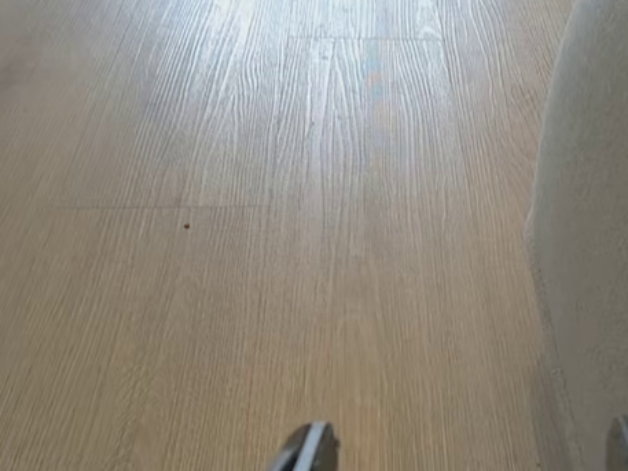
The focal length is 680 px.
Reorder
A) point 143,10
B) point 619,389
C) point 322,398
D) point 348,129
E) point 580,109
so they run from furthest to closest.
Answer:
point 143,10
point 348,129
point 322,398
point 580,109
point 619,389

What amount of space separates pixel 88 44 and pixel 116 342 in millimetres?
451

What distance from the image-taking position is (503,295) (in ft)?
1.700

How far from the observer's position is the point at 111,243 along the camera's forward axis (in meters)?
0.608

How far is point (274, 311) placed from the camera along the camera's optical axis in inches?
21.02

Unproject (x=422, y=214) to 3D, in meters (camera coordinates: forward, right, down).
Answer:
(0.598, 0.095, -0.018)

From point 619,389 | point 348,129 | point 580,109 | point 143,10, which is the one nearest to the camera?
point 619,389

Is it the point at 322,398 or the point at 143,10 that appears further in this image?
the point at 143,10

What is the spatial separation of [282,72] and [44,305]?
364 millimetres

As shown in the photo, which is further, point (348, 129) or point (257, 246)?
point (348, 129)

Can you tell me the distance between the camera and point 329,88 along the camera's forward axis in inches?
29.87

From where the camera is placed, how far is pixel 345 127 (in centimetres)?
70.6

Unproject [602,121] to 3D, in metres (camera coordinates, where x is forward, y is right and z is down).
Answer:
(0.254, 0.110, -0.045)

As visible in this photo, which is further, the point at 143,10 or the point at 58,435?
the point at 143,10

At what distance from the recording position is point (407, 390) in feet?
1.522

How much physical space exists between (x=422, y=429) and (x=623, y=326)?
0.780ft

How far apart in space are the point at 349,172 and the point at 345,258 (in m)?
0.114

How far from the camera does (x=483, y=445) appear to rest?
1.390 ft

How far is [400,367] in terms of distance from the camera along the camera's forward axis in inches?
18.87

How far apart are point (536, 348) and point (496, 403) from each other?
2.29 inches

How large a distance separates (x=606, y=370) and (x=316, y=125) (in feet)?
1.657

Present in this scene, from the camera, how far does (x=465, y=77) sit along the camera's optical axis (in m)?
0.757

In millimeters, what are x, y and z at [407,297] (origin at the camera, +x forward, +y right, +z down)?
(529, 72, 48)
